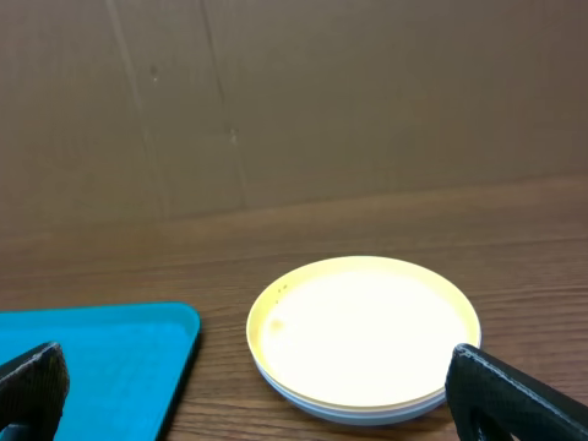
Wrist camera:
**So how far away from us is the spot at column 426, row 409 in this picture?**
Around 26.5cm

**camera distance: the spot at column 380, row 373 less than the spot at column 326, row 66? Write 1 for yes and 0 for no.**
1

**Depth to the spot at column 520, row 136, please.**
Around 56.2cm

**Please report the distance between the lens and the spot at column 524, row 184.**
Around 57.4cm

